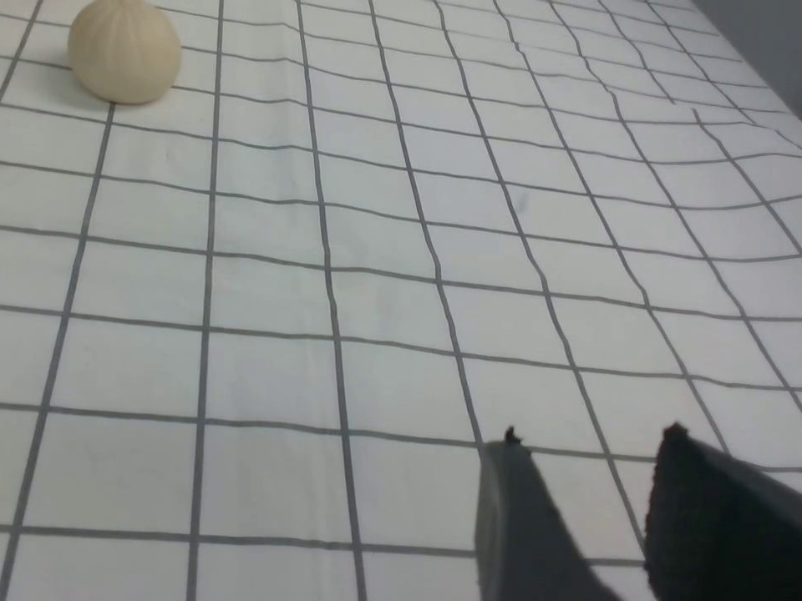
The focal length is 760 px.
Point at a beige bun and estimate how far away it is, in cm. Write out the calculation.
Location: (123, 34)
Endpoints: (68, 51), (180, 51)
Span in the image = 180 − 68 = 112 px
True span ≈ 5.0 cm
Depth = focal length × true span ÷ span in the image = 760 × 5.0 ÷ 112 = 33.9 cm
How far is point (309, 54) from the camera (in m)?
0.428
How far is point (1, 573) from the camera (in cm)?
20.0
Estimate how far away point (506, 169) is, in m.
0.384
